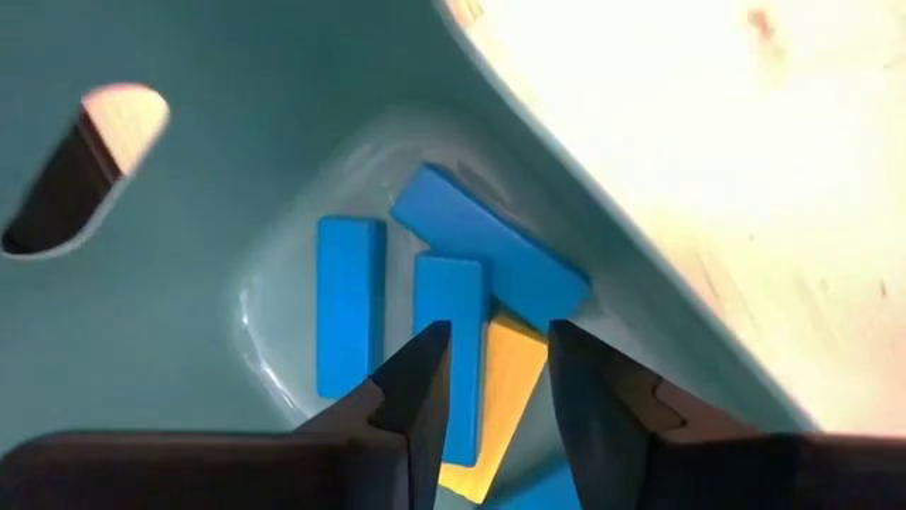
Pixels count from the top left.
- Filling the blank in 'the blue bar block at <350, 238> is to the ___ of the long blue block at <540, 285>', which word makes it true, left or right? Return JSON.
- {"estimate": "left"}
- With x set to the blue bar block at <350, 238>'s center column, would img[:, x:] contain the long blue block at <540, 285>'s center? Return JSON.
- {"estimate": "yes"}
